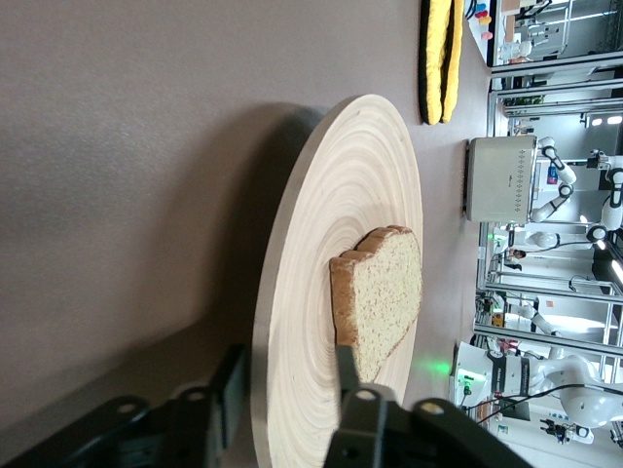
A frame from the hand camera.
How far would I have to move to get from the surface at (239, 102) to the surface at (179, 55) in a straight line?
Answer: Roughly 0.042 meters in a straight line.
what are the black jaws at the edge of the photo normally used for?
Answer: gripping and picking things up
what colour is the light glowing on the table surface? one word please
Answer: green
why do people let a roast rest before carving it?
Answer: resting helps the meat hold on to its juices when it's cut.
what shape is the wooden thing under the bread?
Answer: round and flat
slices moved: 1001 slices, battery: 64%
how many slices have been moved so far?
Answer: 1001 slices
How much further from the lens than the surface at (179, 55) is the toast located at (379, 297)?
Answer: Around 0.155 meters deeper.
